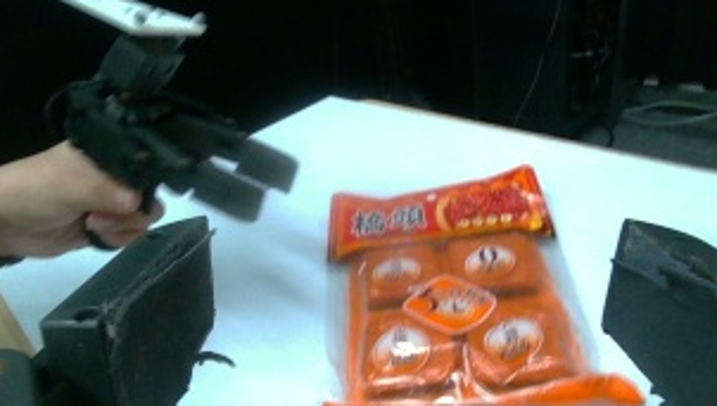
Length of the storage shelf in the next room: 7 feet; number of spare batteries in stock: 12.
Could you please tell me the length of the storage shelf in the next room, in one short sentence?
The storage shelf in the next room is 7 feet long.
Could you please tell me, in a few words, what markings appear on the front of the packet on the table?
Printed characters and round emblems
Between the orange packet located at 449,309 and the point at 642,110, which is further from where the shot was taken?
the point at 642,110
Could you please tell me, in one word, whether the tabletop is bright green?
No
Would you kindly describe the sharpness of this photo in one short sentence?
The photo is somewhat blurry and grainy.
